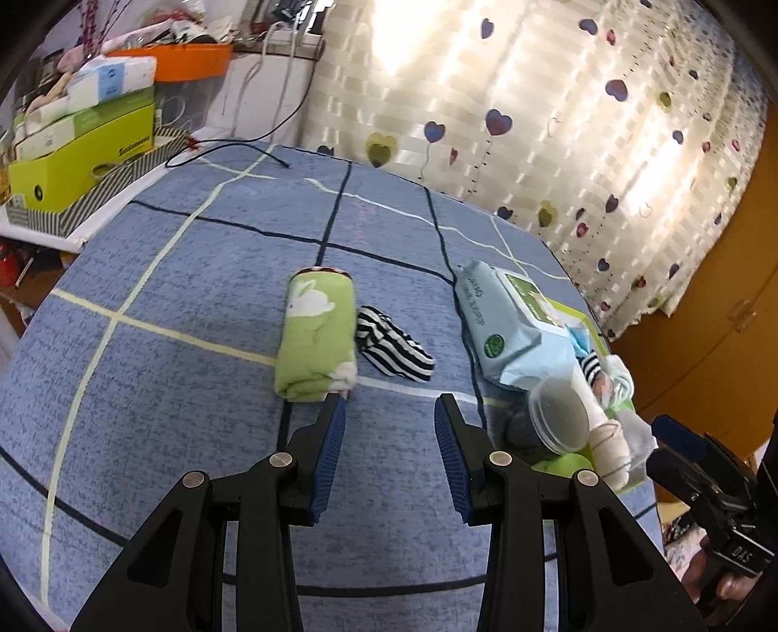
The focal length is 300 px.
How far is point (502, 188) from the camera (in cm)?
63.6
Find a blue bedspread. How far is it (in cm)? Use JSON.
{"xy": [139, 378], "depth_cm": 15.6}
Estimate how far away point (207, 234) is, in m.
0.266
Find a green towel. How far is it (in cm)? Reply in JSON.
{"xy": [317, 360], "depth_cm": 19.0}
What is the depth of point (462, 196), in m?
0.689
